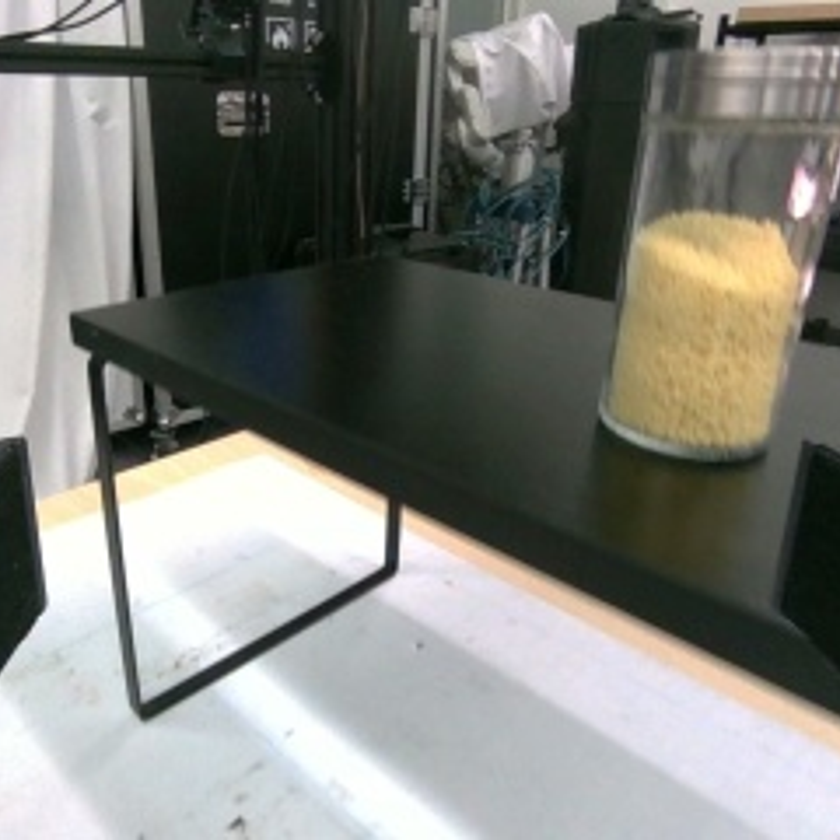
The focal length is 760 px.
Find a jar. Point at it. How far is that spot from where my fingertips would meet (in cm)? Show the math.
Where the fingertips would meet: pixel (395, 462), depth ~ 11.2 cm
Jar: pixel (726, 246), depth ~ 18.5 cm
Ahead = object depth - fingertip depth = 18.5 - 11.2 = 7.3 cm
Right of the fingertips ~ 8.7 cm
Down from the fingertips ~ -4.8 cm
Straight-line distance = sqrt(ahead**2 + right**2 + down**2) = sqrt(7.3**2 + 8.7**2 + (-4.8)**2) = 12.3 cm
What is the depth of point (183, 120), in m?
1.901
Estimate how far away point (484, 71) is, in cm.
258.5
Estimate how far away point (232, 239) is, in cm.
208.5
